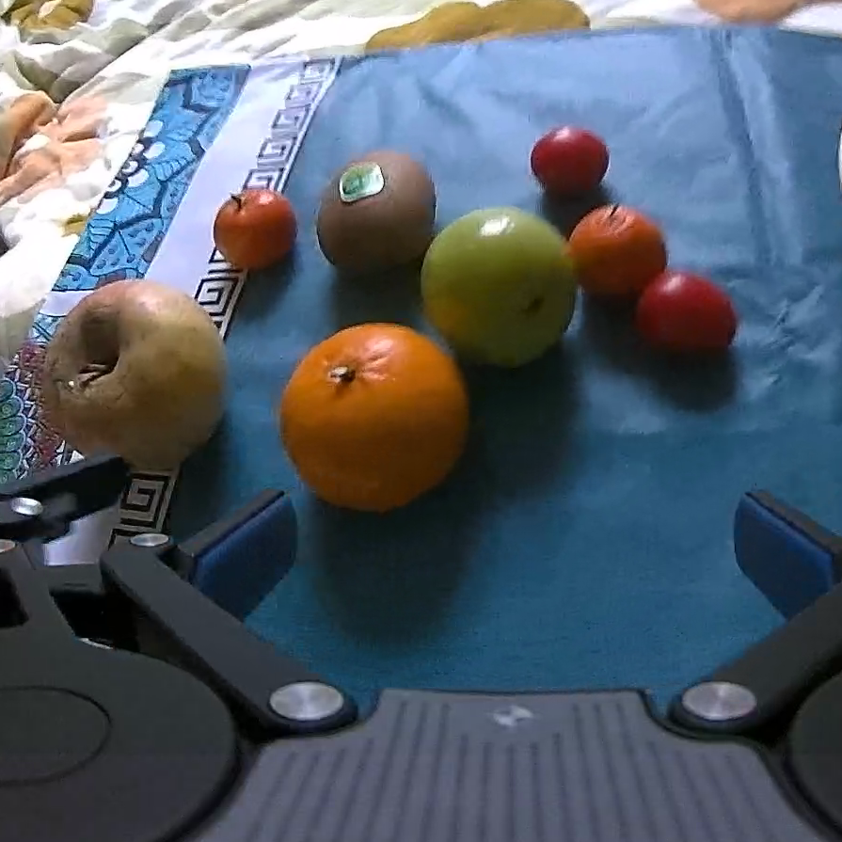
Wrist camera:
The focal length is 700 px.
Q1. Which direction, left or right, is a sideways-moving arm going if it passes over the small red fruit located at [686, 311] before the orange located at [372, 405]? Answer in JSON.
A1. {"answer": "left"}

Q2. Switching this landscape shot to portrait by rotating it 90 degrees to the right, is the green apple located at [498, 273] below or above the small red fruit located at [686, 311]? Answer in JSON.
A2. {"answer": "above"}

